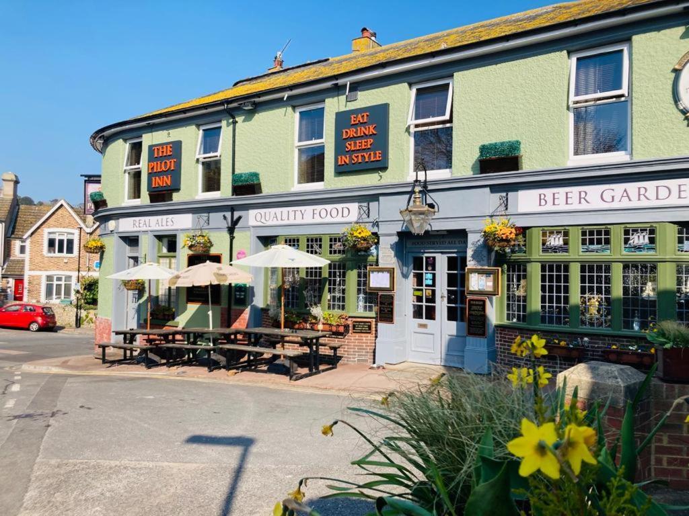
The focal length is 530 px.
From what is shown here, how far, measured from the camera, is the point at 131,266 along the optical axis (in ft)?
55.6

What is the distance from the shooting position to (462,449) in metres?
2.71

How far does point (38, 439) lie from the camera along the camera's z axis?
21.8ft

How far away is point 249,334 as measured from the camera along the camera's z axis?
1288 cm

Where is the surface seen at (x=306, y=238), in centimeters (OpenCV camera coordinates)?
(-95, -49, 1321)

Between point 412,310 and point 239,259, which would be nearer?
point 412,310

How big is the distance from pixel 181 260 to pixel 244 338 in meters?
3.34

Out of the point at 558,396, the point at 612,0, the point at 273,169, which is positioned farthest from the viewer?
the point at 273,169

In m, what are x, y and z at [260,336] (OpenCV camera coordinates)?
(-2.02, 1.90, 12.74)

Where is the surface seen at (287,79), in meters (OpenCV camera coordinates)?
(-1.76, -5.53, 16.44)

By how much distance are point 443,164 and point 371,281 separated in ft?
9.79

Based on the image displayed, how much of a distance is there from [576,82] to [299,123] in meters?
6.60

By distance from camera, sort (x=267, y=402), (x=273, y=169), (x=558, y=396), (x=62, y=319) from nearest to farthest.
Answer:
(x=558, y=396) → (x=267, y=402) → (x=273, y=169) → (x=62, y=319)

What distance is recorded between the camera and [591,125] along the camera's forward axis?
9.85 meters

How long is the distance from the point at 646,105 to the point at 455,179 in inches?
140

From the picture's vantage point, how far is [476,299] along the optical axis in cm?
1045

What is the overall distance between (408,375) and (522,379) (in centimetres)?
679

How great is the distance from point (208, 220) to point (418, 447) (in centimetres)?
1281

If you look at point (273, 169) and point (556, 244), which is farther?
point (273, 169)

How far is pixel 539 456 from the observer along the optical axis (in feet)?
4.44

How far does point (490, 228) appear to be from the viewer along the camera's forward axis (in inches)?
394

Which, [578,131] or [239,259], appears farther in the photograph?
[239,259]

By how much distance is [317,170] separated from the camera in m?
13.2
